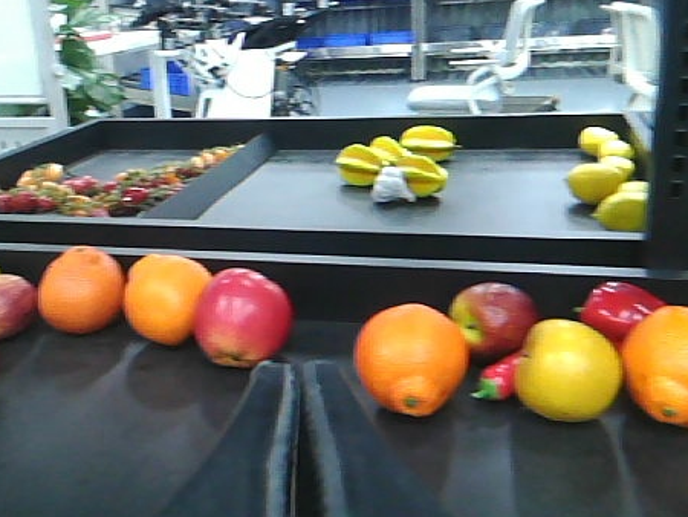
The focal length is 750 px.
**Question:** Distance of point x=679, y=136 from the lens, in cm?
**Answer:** 72.3 centimeters

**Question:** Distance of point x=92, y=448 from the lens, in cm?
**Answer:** 62.2 centimeters

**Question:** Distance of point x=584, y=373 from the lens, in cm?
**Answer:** 60.4 centimeters

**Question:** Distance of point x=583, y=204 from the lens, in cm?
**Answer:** 117.7 centimeters

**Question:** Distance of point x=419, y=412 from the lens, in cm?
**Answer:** 62.9 centimeters

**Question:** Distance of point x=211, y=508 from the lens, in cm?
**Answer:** 7.6 centimeters

